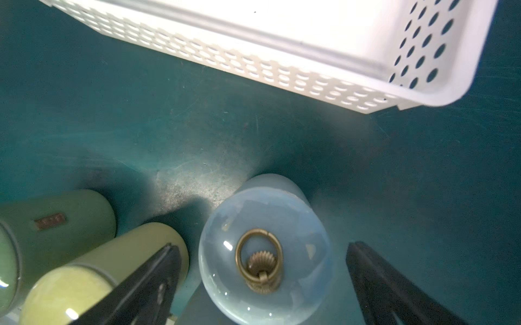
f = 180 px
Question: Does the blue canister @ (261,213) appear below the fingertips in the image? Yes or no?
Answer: No.

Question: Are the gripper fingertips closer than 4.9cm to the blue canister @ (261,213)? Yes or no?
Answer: Yes.

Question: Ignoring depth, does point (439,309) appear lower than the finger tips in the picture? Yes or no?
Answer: Yes.

